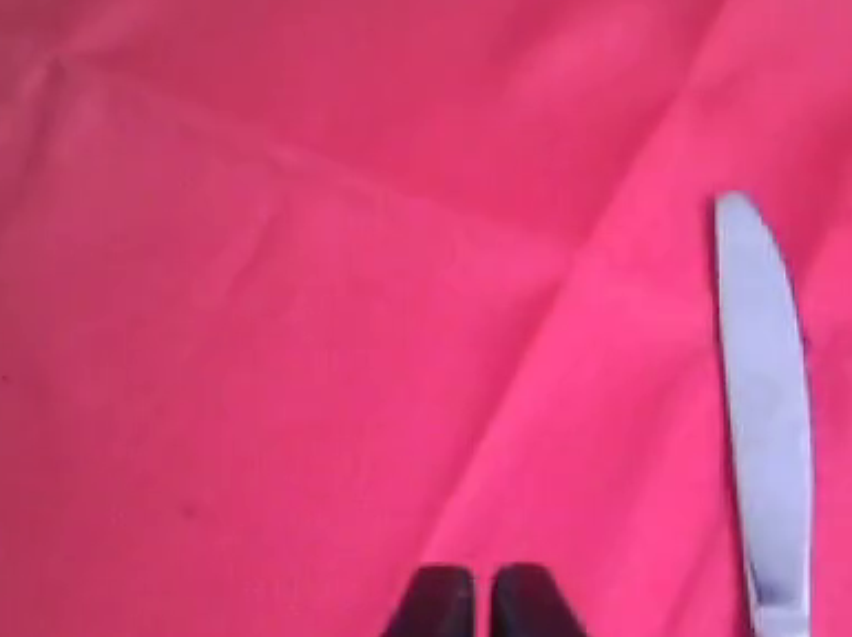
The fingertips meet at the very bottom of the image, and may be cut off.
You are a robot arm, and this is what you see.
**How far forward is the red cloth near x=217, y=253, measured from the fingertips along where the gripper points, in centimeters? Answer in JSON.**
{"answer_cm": 16.3}

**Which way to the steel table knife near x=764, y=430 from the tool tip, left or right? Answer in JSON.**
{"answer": "right"}

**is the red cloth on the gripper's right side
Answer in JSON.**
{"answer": false}

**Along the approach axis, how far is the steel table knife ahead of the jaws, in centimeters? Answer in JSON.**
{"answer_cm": 11.5}

